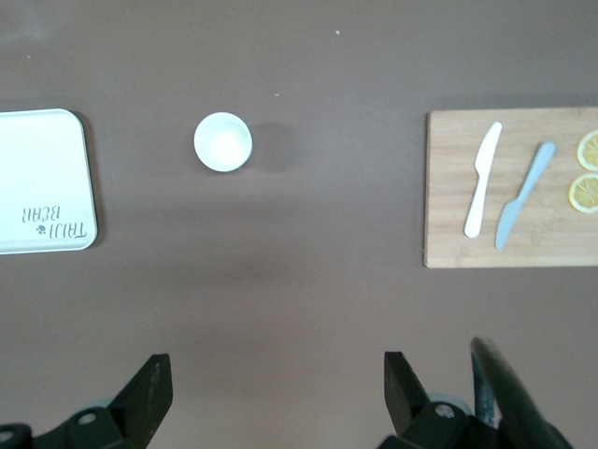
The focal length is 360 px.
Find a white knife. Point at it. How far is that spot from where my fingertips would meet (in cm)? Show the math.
Where the fingertips would meet: pixel (277, 357), depth ~ 16.4 cm
White knife: pixel (484, 158), depth ~ 53.1 cm
Ahead = object depth - fingertip depth = 53.1 - 16.4 = 36.7 cm
Right of the fingertips ~ 28.1 cm
Down from the fingertips ~ -15.9 cm
Straight-line distance = sqrt(ahead**2 + right**2 + down**2) = sqrt(36.7**2 + 28.1**2 + (-15.9)**2) = 48.9 cm
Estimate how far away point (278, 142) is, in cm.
55.6
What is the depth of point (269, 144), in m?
0.56
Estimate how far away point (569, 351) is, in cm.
58.7
